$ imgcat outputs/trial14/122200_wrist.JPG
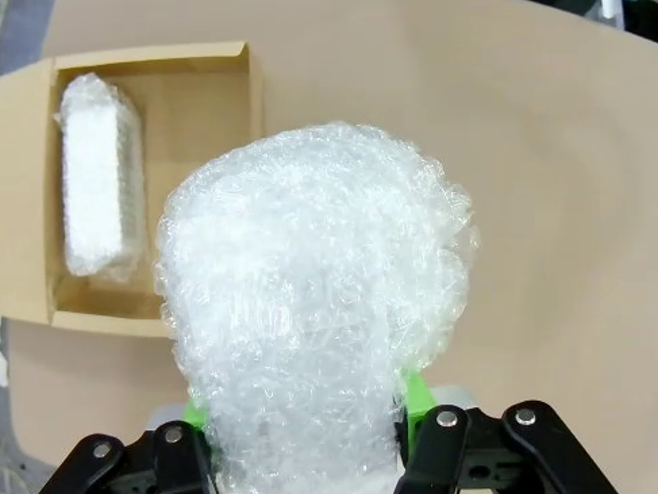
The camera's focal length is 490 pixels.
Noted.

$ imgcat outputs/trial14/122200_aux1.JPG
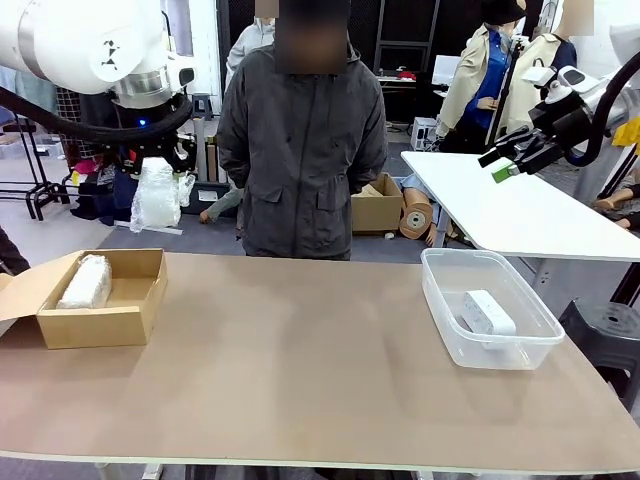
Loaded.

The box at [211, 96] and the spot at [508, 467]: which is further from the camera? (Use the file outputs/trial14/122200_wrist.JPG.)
The box at [211, 96]

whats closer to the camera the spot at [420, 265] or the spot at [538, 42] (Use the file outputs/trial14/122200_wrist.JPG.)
The spot at [420, 265]

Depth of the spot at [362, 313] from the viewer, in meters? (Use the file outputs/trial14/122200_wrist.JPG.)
0.107 meters

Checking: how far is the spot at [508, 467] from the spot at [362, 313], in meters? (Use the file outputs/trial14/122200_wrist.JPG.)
0.049 meters

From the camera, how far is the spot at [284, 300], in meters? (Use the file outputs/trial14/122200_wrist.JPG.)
0.103 meters

